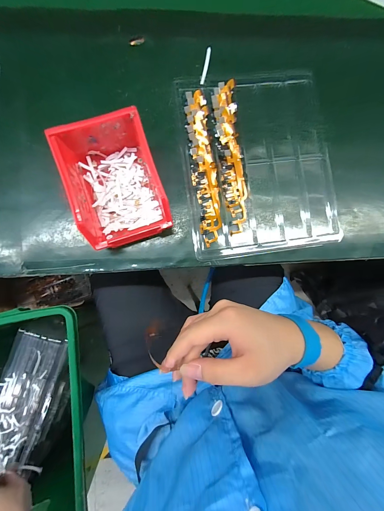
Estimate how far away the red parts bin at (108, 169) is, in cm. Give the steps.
Edge pixels: (90, 119), (132, 243)
Real size ≈ 16.7 cm
Apparent size = sqrt((132 - 90)^2 + (243 - 119)^2) = 131 px
Focal length ≈ 230 px
Depth = focal length * real size / apparent size = 230 * 16.7 / 131 = 29.3 cm
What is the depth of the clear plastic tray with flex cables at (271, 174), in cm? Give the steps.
Edge pixels: (244, 77), (272, 253)
Real size ≈ 26.9 cm
Apparent size = sqrt((272 - 244)^2 + (253 - 77)^2) = 178 px
Depth = focal length * real size / apparent size = 230 * 26.9 / 178 = 34.8 cm
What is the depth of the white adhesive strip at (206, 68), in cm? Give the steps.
Edge pixels: (210, 46), (201, 85)
Real size ≈ 6.1 cm
Apparent size = sqrt((210 - 201)^2 + (85 - 46)^2) = 40 px
Depth = focal length * real size / apparent size = 230 * 6.1 / 40 = 35.1 cm
